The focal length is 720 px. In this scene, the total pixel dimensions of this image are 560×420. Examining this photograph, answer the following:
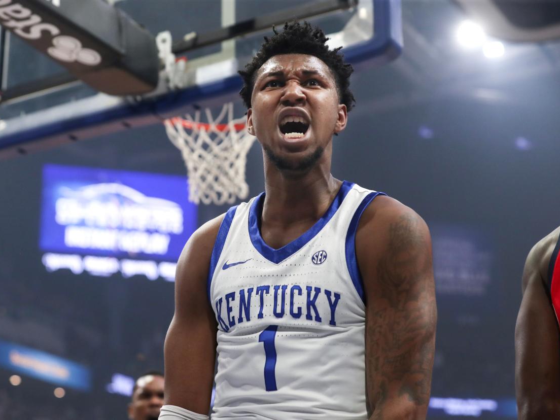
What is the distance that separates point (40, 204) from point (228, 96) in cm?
1100

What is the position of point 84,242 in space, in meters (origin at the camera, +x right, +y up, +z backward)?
(-3.50, -0.58, -12.84)

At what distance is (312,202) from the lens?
2.03m

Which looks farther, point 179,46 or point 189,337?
point 179,46

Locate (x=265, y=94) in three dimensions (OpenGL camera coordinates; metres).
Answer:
(-0.04, 0.33, -2.04)

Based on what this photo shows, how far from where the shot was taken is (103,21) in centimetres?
375

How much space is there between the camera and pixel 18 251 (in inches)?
539

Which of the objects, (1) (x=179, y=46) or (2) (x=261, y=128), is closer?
(2) (x=261, y=128)

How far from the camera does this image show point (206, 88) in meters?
3.94

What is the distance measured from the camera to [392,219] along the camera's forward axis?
6.02 feet

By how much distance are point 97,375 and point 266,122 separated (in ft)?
39.1

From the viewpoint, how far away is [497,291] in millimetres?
12994

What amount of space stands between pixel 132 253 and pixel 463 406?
250 inches

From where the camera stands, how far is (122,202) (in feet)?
42.5

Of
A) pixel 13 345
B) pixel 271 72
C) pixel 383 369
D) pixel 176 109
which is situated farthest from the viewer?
pixel 13 345

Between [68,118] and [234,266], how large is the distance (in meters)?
2.71

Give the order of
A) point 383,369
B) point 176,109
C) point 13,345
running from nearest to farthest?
1. point 383,369
2. point 176,109
3. point 13,345

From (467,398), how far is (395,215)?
443 inches

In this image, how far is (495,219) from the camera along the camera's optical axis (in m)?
13.3

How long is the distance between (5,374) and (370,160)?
769 cm

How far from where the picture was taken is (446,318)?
12973 millimetres

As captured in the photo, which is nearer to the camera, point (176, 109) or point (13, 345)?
point (176, 109)

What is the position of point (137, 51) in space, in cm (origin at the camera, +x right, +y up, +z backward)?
(-79, 88, -399)
